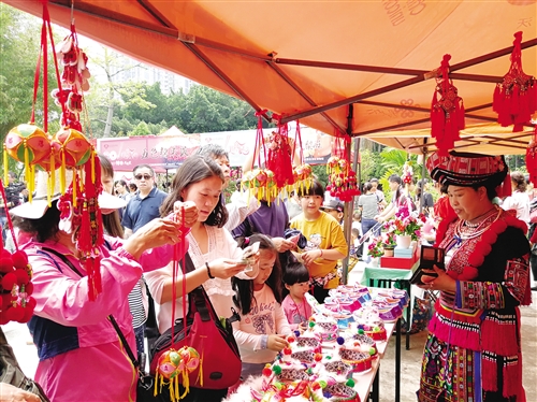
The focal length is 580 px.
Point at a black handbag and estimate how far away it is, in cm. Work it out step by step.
Position in the image: (203, 342)
Opposite edges: (185, 255), (220, 389)
Size in pixels = √((220 − 185)² + (389 − 255)²) = 138 px
True size ≈ 39.7 cm
Distance from the camera = focal length × true size / size in pixels = 580 × 39.7 / 138 = 166.9 cm
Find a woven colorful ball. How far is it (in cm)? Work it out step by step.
Position in the image: (27, 144)
Opposite edges: (5, 138), (49, 149)
Size in pixels = √((49 − 5)² + (149 − 138)²) = 45 px
True size ≈ 7.8 cm
Distance from the camera = focal length × true size / size in pixels = 580 × 7.8 / 45 = 100.5 cm
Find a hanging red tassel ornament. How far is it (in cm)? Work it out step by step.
Position in the image: (91, 226)
Opposite edges: (91, 299), (92, 152)
Size in pixels = √((92 − 91)² + (299 − 152)²) = 147 px
True size ≈ 27.8 cm
Distance from the camera = focal length × true size / size in pixels = 580 × 27.8 / 147 = 109.7 cm
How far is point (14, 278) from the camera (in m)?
0.978
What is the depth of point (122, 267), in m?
1.256
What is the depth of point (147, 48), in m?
1.439
